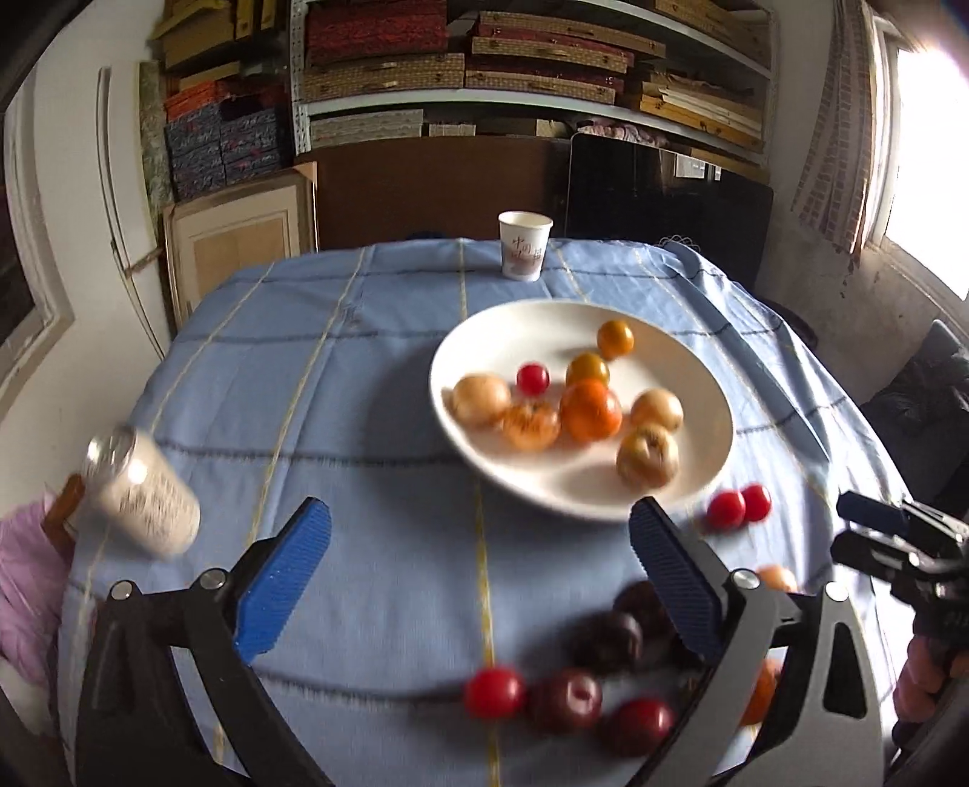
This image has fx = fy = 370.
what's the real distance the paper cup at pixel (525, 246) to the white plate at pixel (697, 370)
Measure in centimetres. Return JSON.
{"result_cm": 26.4}
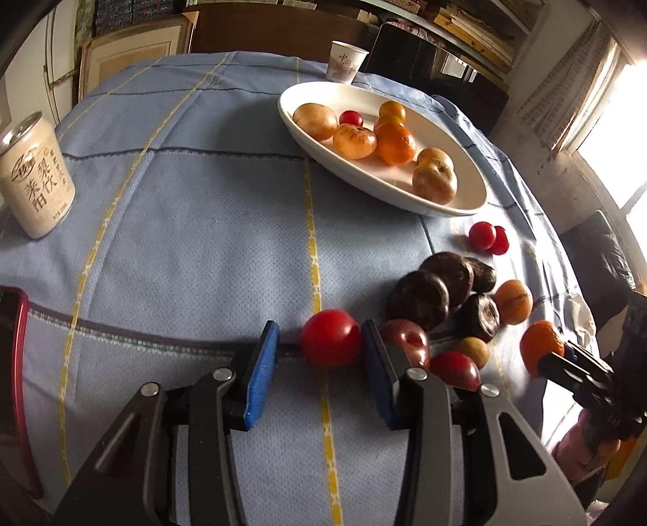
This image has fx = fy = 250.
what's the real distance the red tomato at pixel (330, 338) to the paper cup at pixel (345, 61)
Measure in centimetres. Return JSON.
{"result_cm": 46.7}
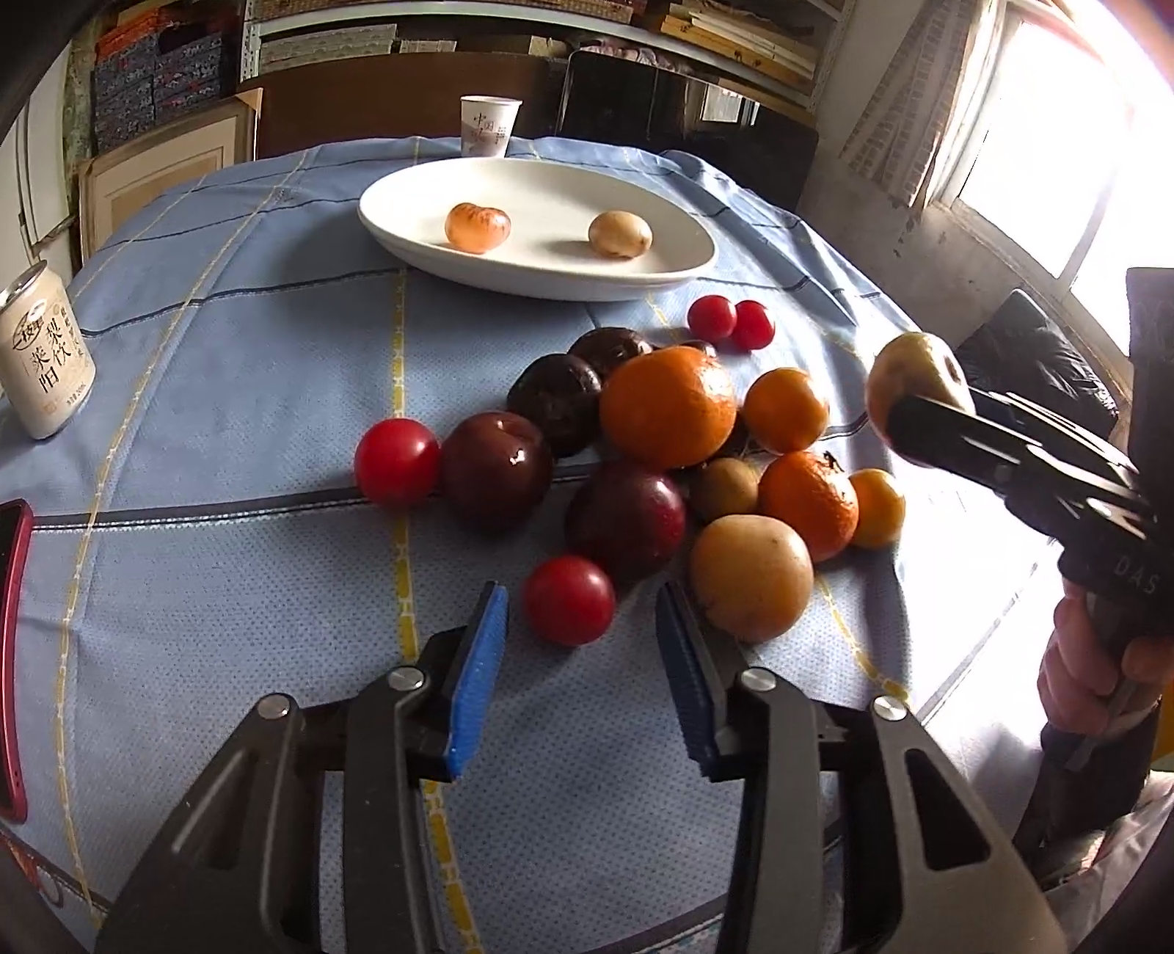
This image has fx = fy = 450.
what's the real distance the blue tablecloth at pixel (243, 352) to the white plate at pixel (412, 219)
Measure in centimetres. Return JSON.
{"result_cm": 16.0}
